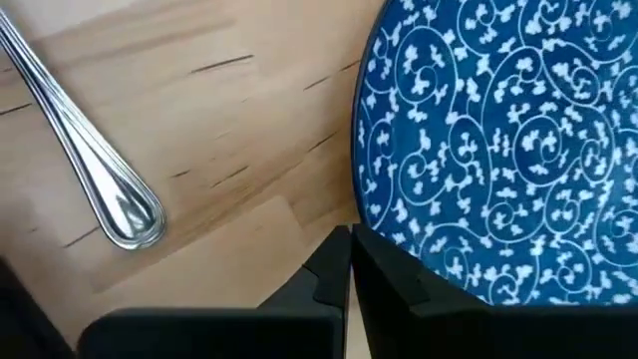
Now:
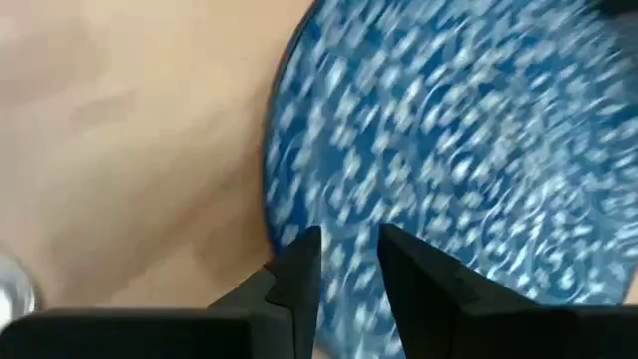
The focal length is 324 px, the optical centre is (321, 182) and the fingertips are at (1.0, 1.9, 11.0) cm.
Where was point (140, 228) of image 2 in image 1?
[234, 179]
